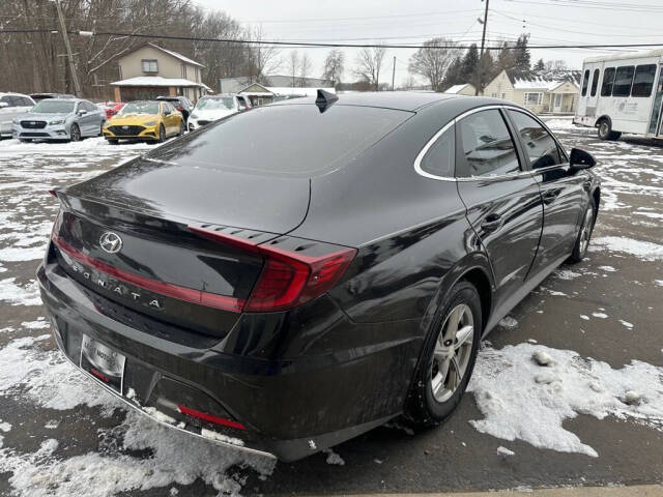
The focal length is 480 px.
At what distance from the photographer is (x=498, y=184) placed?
271 cm

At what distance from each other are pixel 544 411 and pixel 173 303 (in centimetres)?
198

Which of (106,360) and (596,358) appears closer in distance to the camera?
(106,360)

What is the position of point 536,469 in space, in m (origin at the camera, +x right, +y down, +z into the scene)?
(0.92, 0.99, 2.14)

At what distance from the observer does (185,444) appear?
88.1 inches

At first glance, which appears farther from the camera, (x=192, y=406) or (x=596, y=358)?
(x=596, y=358)

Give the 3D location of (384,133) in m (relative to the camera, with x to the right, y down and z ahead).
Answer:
(0.26, -0.56, 2.30)

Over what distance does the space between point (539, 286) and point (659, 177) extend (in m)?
8.29

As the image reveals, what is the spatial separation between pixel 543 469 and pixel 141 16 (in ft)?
170

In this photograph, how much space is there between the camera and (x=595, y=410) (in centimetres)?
255

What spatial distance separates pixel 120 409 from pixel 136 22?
50677 millimetres

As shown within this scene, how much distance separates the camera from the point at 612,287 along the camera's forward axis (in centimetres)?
431

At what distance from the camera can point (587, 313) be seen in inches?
148

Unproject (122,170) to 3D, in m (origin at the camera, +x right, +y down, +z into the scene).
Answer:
(-1.08, -0.41, 2.47)

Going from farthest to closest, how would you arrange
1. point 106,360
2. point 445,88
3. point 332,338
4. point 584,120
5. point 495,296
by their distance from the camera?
point 445,88, point 584,120, point 495,296, point 106,360, point 332,338

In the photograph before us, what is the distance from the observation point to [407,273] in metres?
1.91

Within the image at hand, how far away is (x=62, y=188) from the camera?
7.65 feet

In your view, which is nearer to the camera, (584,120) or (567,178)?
(567,178)

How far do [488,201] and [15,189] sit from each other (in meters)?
8.65

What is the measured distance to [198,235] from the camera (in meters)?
1.67

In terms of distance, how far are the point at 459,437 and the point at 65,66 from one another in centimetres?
5222

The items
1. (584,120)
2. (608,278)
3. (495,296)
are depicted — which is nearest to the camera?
(495,296)

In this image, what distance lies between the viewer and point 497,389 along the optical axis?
2707 mm
